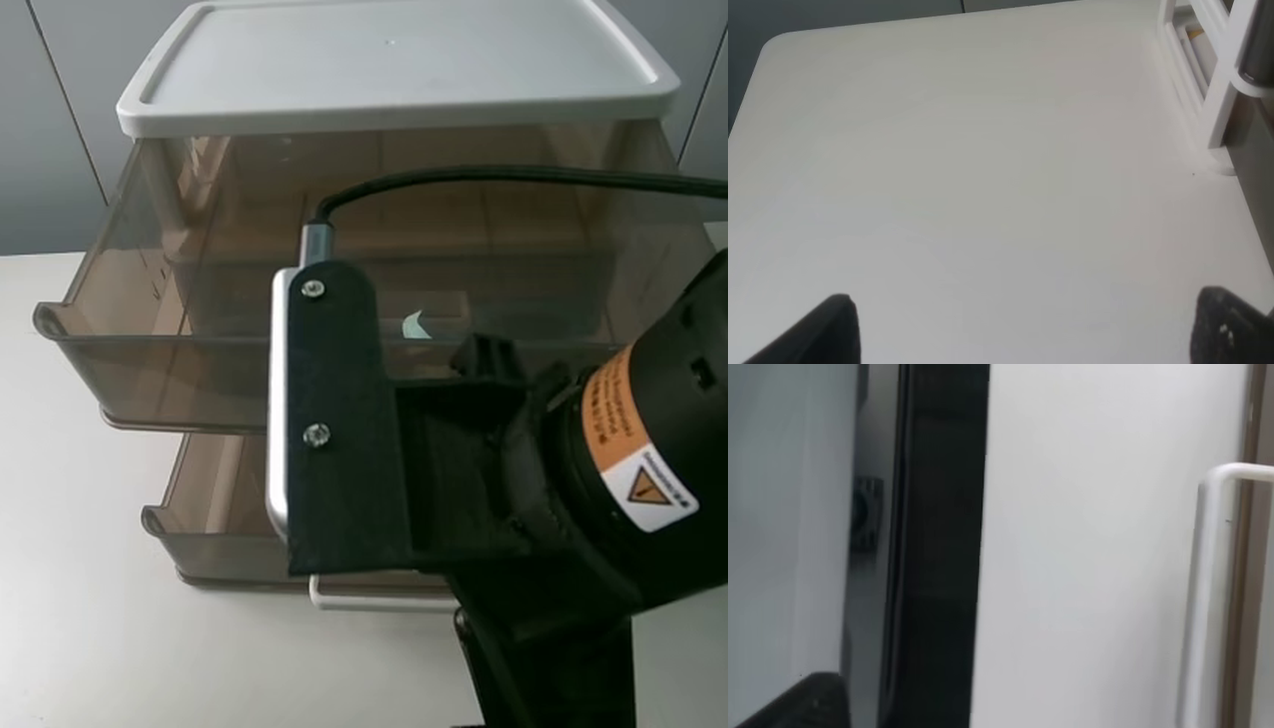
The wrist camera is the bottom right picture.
how far to the white loop handle @ (1197,603) from the fingertips
A. 117 mm
B. 209 mm

A

